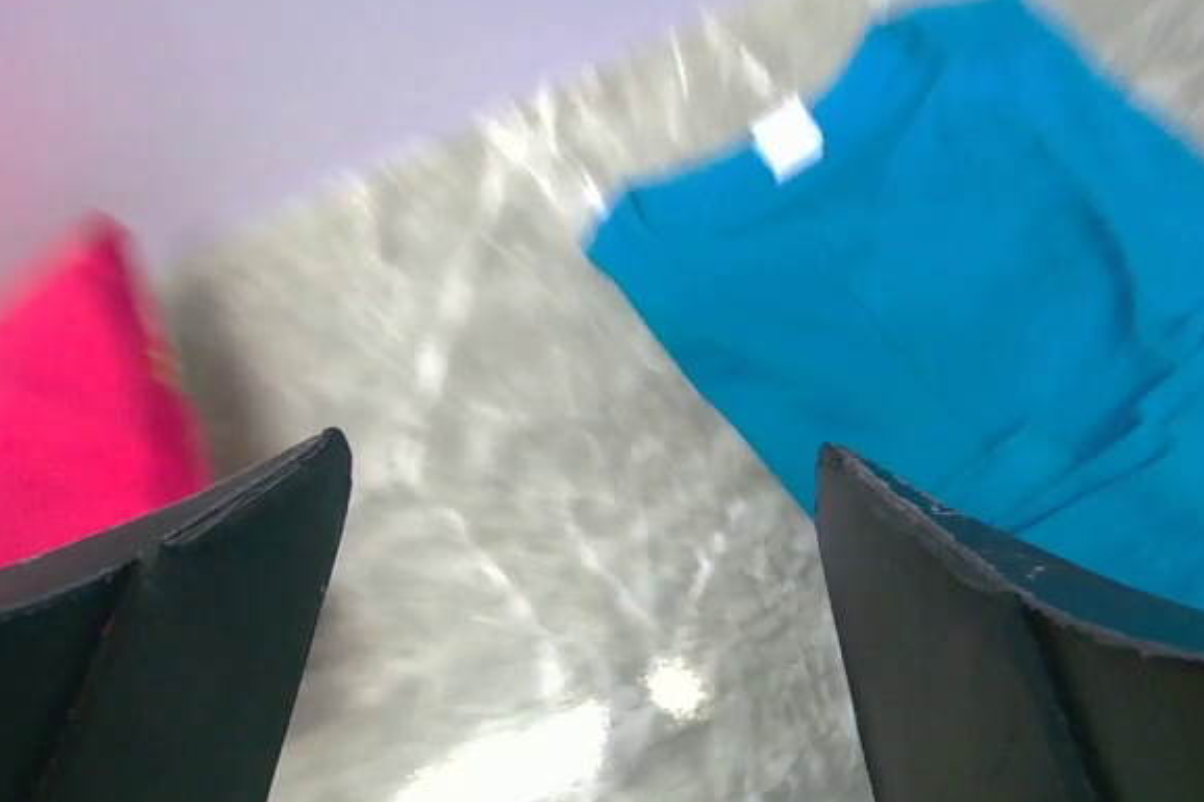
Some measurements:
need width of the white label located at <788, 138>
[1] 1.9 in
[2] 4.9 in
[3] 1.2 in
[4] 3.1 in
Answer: [3] 1.2 in
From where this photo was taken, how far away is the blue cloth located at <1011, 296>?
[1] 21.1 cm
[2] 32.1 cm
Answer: [2] 32.1 cm
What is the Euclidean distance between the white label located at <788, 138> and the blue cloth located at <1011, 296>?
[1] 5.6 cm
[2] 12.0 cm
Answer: [2] 12.0 cm
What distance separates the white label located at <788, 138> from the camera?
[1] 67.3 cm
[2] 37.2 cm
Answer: [2] 37.2 cm
